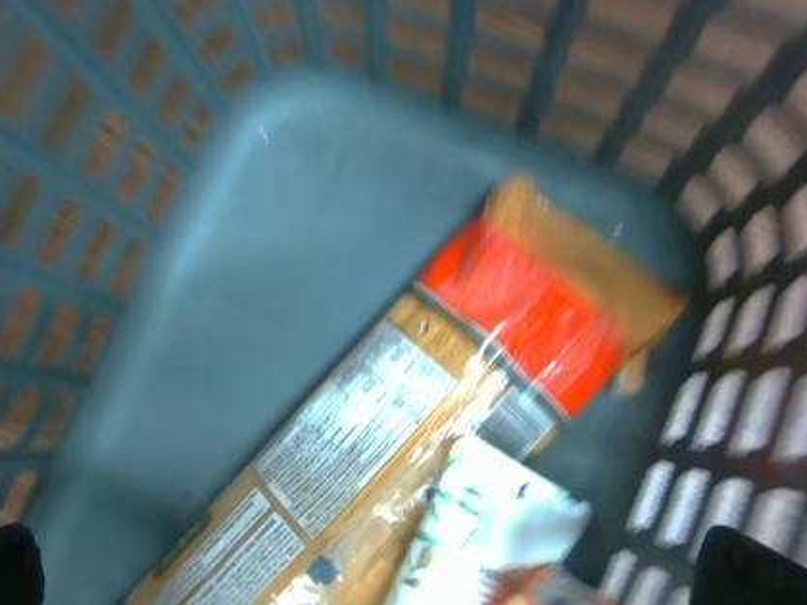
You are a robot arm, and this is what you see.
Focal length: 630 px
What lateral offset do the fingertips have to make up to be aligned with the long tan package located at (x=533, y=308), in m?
right by 0.067 meters
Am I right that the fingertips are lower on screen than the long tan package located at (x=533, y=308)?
yes
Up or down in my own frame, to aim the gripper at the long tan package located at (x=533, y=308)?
down
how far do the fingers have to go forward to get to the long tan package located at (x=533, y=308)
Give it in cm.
15.0 centimeters
